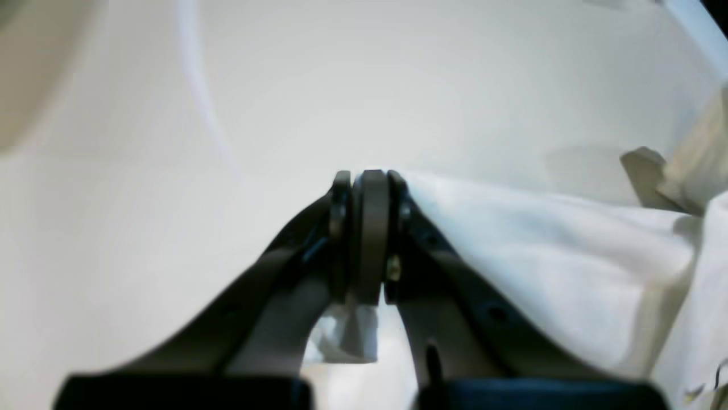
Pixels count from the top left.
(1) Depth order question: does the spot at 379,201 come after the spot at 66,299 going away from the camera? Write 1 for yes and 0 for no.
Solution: 0
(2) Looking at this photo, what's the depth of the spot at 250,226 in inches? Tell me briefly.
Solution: Estimated at 7.7 inches.
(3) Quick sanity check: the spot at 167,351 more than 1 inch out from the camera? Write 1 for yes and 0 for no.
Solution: 1
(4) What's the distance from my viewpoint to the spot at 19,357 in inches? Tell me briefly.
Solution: 5.8 inches from the camera.
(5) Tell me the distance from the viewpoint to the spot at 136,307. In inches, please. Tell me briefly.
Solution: It's about 6.6 inches away.
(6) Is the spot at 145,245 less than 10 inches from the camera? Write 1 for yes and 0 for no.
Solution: 1
